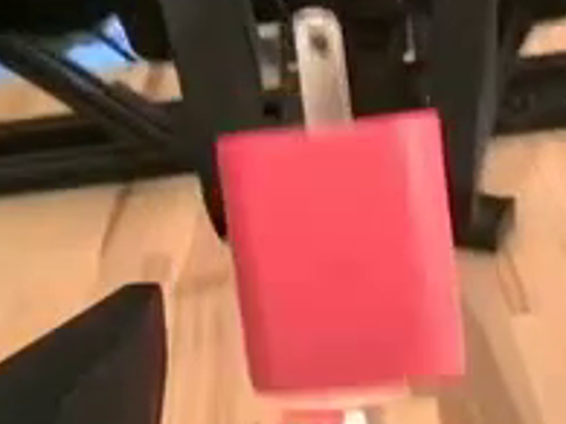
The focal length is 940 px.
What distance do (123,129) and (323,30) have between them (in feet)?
1.551

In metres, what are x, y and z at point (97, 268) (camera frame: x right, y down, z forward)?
(-0.104, 0.031, 0.539)

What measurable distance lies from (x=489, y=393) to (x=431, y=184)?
0.309 metres

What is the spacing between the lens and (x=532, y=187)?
54.7cm

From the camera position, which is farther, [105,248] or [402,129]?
[105,248]

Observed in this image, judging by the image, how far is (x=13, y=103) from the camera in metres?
0.712

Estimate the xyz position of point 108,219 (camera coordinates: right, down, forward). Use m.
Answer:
(-0.105, 0.004, 0.579)

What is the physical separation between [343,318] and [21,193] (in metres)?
0.516

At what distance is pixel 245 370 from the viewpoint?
0.457 meters

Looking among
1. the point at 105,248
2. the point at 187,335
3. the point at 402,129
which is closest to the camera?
the point at 402,129

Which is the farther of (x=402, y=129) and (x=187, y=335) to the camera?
(x=187, y=335)

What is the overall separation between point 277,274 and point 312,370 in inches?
0.57

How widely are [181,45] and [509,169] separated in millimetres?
431

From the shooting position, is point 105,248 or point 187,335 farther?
point 105,248

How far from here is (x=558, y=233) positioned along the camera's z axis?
0.508 meters

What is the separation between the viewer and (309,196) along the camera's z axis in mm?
133

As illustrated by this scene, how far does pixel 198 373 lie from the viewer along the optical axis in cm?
45.9

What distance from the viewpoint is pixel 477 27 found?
0.156 metres

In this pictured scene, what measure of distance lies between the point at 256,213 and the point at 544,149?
0.475 metres

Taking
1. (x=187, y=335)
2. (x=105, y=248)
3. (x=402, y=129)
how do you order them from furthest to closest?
1. (x=105, y=248)
2. (x=187, y=335)
3. (x=402, y=129)

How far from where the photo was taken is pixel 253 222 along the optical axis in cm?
13.5

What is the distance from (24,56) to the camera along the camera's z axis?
568 millimetres

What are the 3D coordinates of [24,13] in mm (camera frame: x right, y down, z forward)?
(-61, -47, 224)
